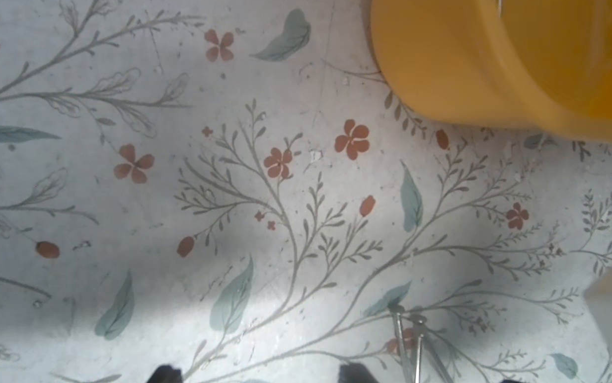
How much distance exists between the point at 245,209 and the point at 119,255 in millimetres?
52

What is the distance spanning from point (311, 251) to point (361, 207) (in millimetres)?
30

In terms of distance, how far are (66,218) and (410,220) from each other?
149 mm

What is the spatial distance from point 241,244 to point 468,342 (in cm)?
13.4

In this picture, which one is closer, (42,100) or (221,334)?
(42,100)

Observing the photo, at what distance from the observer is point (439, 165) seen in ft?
0.570

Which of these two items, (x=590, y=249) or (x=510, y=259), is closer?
(x=510, y=259)

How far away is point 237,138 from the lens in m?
0.133

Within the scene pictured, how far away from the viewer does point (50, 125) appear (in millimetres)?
106

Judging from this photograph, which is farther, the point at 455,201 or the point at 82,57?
the point at 455,201

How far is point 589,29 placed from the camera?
0.199 metres

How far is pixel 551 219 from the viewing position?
0.675 ft

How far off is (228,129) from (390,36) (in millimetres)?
70

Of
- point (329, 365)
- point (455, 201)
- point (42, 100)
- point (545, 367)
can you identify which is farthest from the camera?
point (545, 367)

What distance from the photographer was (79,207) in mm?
112

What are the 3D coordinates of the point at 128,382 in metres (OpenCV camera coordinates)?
(-0.071, 0.071, 0.124)

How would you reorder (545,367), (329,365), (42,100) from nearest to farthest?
(42,100) → (329,365) → (545,367)

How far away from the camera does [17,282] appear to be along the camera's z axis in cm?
10.6

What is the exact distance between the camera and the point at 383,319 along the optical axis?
0.168 m

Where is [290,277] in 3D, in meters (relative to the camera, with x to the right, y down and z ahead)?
(-0.008, 0.035, 0.148)

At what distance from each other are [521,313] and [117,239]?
0.692 ft

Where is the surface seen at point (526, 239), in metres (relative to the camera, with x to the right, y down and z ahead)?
(0.116, 0.024, 0.200)

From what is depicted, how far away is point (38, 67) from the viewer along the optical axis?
0.339 ft
